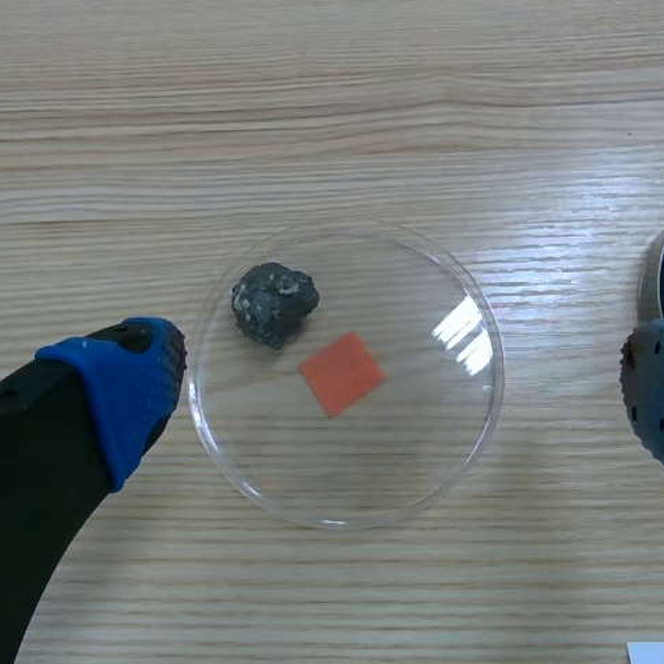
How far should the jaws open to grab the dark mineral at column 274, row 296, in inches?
0.8 in
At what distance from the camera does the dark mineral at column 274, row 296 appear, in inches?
6.0 in
